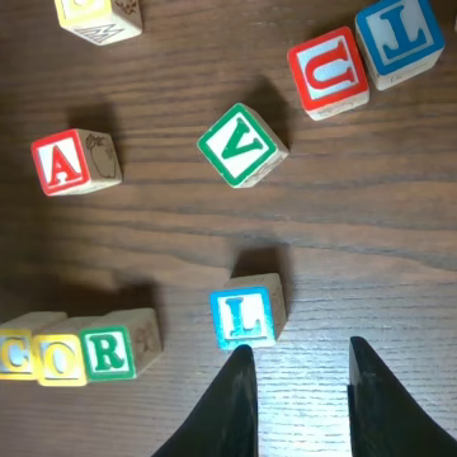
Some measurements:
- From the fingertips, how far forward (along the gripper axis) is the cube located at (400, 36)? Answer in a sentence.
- The approach-axis offset between the TCP and the cube located at (400, 36) is 12 cm.
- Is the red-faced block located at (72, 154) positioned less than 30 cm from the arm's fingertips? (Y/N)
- Y.
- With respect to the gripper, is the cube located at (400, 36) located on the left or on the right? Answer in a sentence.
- Relative to my fingers, the cube located at (400, 36) is on my right.
